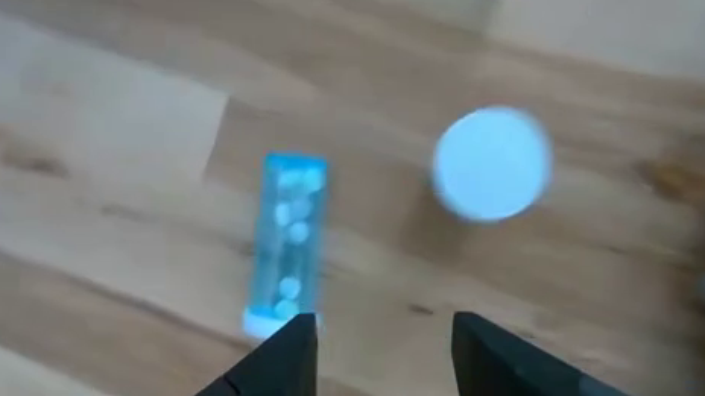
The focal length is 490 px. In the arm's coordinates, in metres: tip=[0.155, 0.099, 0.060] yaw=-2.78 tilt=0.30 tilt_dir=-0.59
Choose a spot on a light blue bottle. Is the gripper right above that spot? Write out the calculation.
Light blue bottle: at (290, 226)
Spot straight below the gripper: (410, 274)
Error right in the picture ≈ -0.044 m
Error up in the picture ≈ 0.018 m
Picture right, in the arm's axes = (cos(yaw), sin(yaw)) = (cos(-2.78), sin(-2.78)) = (-0.935, -0.354)
Picture up, in the arm's axes = (-sin(yaw), cos(yaw)) = (0.354, -0.935)
Move = error right · picture right + error up · picture up = -0.044 · (-0.935, -0.354) + 0.018 · (0.354, -0.935) = (0.048, -0.001) m
Target = tip + move = (0.155, 0.099) + (0.048, -0.001) = (0.203, 0.098) m
Distance to move = √(0.048² + (-0.001)²) = 0.048 m
Lined up (within 0.02 m)? 0.048 ≥ 0.02, so no
